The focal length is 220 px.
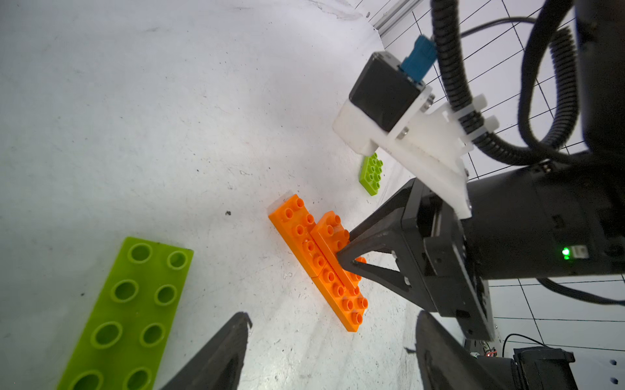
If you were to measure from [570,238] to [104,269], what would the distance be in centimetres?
21.6

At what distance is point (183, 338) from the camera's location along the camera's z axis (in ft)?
0.383

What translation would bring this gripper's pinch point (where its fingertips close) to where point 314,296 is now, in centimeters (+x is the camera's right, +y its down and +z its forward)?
(-0.7, 3.1, 9.3)

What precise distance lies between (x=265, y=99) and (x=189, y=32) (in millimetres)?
74

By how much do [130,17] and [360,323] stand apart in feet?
0.924

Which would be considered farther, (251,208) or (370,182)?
(370,182)

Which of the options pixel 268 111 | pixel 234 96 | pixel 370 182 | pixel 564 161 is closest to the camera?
pixel 564 161

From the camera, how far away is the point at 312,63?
309 millimetres

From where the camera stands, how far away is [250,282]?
0.152m

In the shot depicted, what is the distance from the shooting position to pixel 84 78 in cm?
11.9

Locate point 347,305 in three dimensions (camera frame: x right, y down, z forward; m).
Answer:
(0.022, 0.090, 0.192)

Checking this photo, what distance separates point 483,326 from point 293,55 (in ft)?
1.011

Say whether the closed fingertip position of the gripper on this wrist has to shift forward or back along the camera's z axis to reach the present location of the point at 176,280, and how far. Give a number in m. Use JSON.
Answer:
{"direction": "forward", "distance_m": 0.018}

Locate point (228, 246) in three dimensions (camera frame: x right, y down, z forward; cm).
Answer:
(-6.3, 3.2, 14.8)

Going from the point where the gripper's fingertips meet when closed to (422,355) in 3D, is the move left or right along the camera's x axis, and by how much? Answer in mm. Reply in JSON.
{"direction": "right", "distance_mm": 39}

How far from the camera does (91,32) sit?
128 mm

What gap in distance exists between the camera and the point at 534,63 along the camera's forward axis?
0.094 metres

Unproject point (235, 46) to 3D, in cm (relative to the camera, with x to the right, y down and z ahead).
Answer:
(-8.3, -13.4, 20.9)

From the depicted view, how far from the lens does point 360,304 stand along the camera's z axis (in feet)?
0.667

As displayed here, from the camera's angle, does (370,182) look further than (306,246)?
Yes

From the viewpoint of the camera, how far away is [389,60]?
10.9 centimetres

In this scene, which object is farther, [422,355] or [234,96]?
[234,96]

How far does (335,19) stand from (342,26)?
0.021 metres

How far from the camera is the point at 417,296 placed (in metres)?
0.146

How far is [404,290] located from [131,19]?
0.837 feet

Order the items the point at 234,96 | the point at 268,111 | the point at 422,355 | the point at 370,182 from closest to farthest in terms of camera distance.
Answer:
the point at 422,355
the point at 234,96
the point at 268,111
the point at 370,182

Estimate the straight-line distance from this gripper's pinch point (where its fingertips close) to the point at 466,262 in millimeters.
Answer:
74
